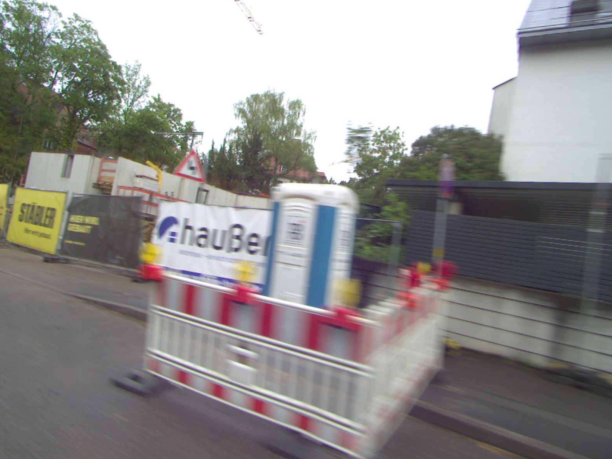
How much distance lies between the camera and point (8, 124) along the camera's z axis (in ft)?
92.8

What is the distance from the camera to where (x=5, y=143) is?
1034 inches

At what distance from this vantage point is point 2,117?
3069 cm

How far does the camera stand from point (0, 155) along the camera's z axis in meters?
27.2

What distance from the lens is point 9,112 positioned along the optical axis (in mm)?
27574
